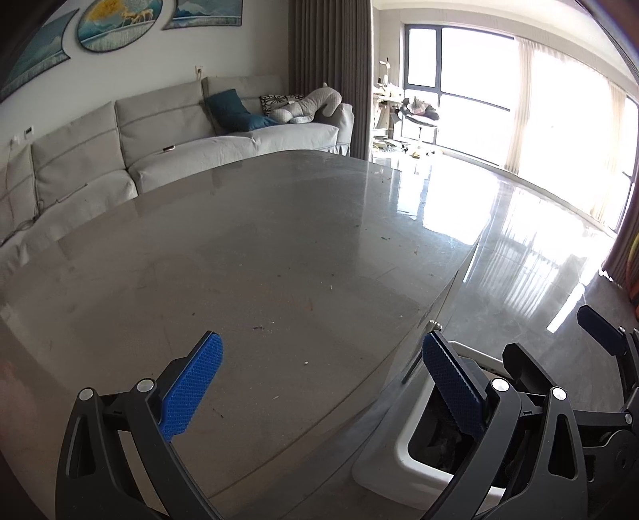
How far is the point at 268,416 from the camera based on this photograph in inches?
5.61

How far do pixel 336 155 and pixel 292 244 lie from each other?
1.719 ft

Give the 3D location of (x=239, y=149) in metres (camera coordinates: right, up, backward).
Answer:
(-0.481, 0.699, -1.275)

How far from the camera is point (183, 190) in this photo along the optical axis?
50.4 centimetres

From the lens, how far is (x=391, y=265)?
10.84 inches

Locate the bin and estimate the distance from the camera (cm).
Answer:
(403, 444), 21.9 cm

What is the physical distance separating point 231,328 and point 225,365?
0.038m

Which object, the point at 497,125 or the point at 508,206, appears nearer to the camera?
the point at 508,206

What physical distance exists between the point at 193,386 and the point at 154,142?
1910 millimetres

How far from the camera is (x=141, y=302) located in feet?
0.724

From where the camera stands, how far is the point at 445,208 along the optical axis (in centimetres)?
41.4

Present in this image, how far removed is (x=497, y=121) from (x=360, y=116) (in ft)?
7.825

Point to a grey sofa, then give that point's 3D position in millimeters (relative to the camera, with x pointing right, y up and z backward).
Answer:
[159, 132], at (-1167, 978, -1297)

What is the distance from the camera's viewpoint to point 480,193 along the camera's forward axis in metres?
1.877

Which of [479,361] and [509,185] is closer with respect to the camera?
[479,361]

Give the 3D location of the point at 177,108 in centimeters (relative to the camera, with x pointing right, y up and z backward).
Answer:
(-109.8, 122.2, -135.2)

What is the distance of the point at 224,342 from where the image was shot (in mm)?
191

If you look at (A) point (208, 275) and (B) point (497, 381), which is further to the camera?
(A) point (208, 275)

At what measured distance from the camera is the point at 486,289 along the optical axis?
84.4 cm
